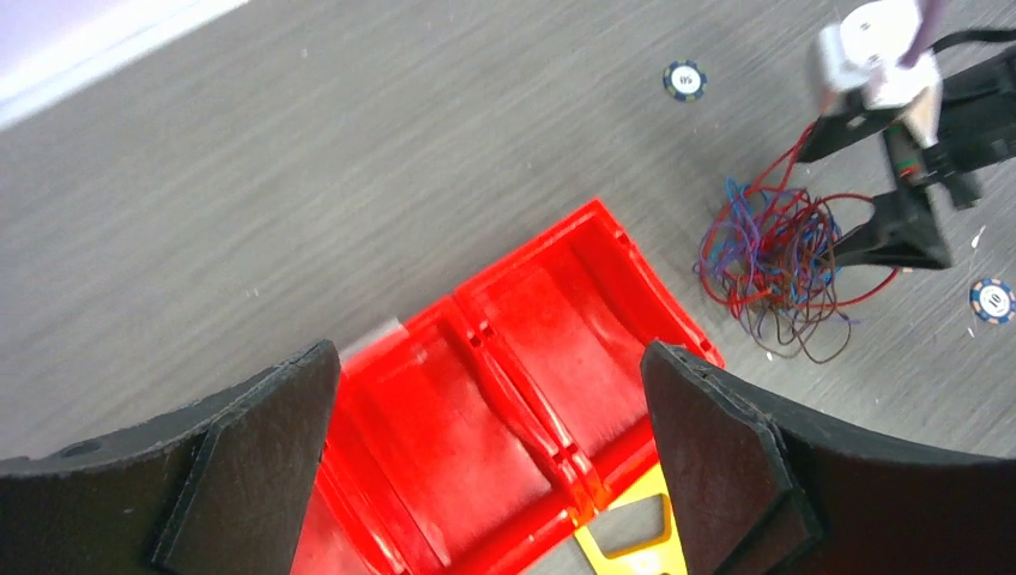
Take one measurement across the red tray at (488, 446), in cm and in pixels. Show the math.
Physical span ≈ 17.8 cm
Edges: (405, 324), (562, 539)
Apparent span = sqrt((562 - 405)^2 + (539 - 324)^2) = 266 px
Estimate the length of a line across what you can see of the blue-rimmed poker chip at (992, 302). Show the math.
Physical span ≈ 4.0 cm
Edges: (992, 278), (992, 322)
Apparent span = 322 - 278 = 44 px
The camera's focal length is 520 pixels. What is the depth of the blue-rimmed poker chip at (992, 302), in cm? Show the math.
Depth = focal length * physical span / apparent span = 520 * 4.0 / 44 = 47.3 cm
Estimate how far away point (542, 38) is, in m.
0.47
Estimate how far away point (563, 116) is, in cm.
45.1
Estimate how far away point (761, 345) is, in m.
0.43
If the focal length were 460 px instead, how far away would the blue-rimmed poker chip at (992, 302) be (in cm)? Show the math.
Depth = focal length * physical span / apparent span = 460 * 4.0 / 44 = 41.8 cm
